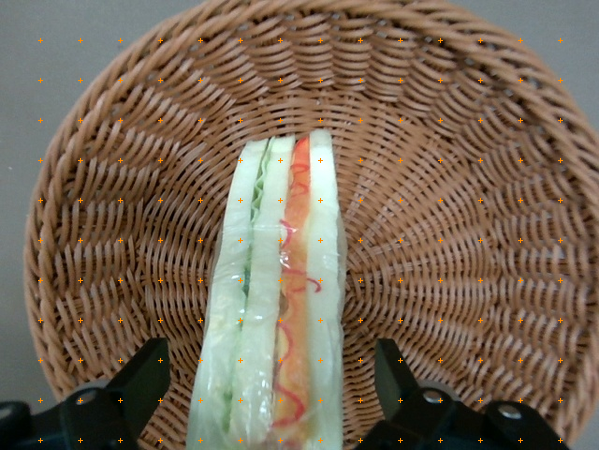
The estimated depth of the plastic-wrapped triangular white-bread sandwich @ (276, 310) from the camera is 128 mm.
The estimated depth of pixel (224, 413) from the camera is 115 mm.
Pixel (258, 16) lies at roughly 157 mm from the camera.
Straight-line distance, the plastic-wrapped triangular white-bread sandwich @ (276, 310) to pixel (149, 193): 127 mm.
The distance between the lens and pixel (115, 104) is 168 mm.
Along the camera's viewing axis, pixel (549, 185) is 172 mm out.
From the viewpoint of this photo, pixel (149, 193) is 213 mm away.
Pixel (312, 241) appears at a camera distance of 140 mm.
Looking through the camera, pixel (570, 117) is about 156 mm away.
